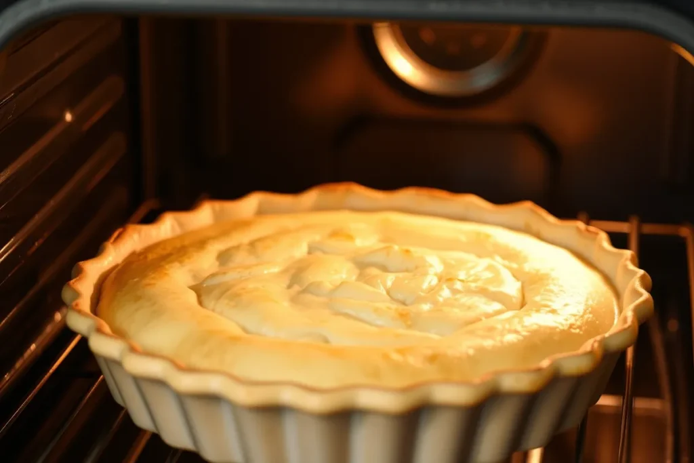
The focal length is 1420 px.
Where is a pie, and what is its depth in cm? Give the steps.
Pixel: (362, 293)
Opposite edges: (99, 297), (640, 277)
Span in the image = √((640 − 99)² + (297 − 277)²) = 541 px
True span ≈ 25.0 cm
Distance from the camera = focal length × true span / span in the image = 1420 × 25.0 / 541 = 65.6 cm
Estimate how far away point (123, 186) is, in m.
0.792
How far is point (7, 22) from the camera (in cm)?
52.4
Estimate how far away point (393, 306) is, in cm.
64.1
